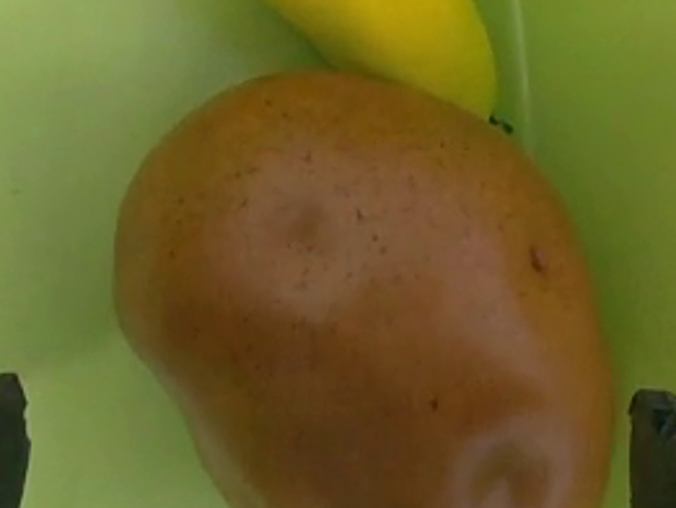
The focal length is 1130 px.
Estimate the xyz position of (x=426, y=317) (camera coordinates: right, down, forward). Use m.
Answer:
(0.012, 0.008, 0.147)

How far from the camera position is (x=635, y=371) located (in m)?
0.18

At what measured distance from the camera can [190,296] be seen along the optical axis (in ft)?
0.50

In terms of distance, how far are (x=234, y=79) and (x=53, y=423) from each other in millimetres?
64

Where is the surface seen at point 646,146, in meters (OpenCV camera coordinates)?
(0.048, -0.017, 0.174)

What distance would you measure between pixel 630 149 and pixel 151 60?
3.07 inches

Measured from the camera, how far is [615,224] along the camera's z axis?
182 mm

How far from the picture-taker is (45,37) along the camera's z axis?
177 mm

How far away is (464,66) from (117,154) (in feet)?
0.19

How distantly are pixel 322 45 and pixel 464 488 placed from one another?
0.07 meters

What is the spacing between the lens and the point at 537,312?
153 mm

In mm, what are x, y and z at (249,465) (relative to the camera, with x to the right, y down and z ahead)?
(-12, 29, 154)

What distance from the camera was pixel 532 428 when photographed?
0.503 feet

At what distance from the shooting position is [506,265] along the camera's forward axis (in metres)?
0.15

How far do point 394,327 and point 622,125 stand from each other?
2.26 inches

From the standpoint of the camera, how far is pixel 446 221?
0.15 m

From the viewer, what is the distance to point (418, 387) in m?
0.15
